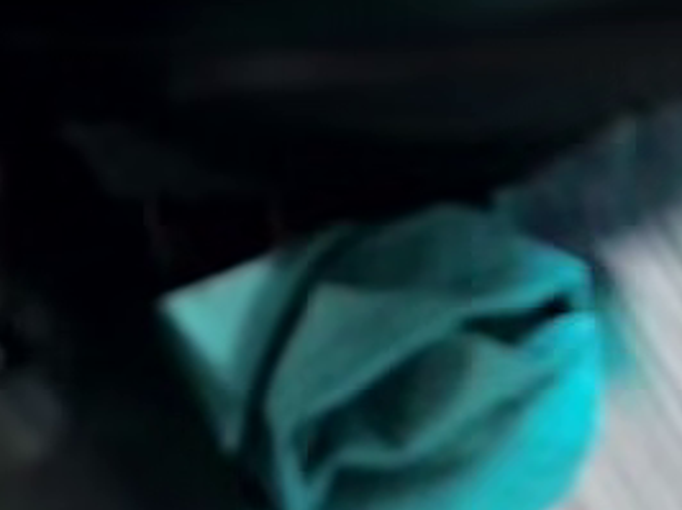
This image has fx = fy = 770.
Of the spot at (x=514, y=57) and the spot at (x=508, y=367), which sits deeper in the scene? Reply in plain English.

The spot at (x=508, y=367) is farther.

Of the spot at (x=237, y=316) and the spot at (x=378, y=6), which sits deeper in the scene? Reply in plain English.

The spot at (x=237, y=316) is farther.

Of the spot at (x=503, y=65) and the spot at (x=519, y=503), which sits deeper in the scene? Reply in plain English.

The spot at (x=519, y=503) is farther.

Camera distance of the spot at (x=332, y=19) (inches)? Reply in plain English.

It's roughly 2.7 inches from the lens.

In the actual world, the spot at (x=514, y=57) is how far from the spot at (x=378, y=6) (inches)? Reply in plain English.

Just about 0.7 inches.

If I drew a straight line from the spot at (x=237, y=316) to the spot at (x=519, y=503), how long would it be (inches)? Reply in plain English.

That's roughly 2.1 inches.

